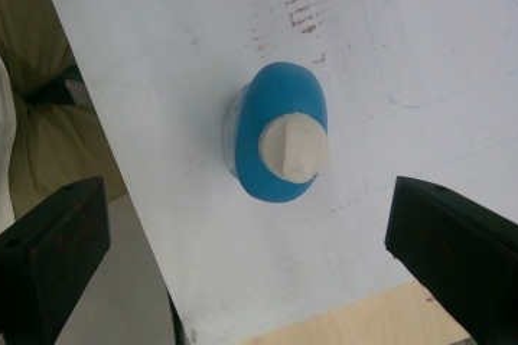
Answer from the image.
The distance between the camera and the white cap at [293, 137] comes out to 145 millimeters.
Width-wise, the white cap at [293, 137] comes in at 31 millimeters.
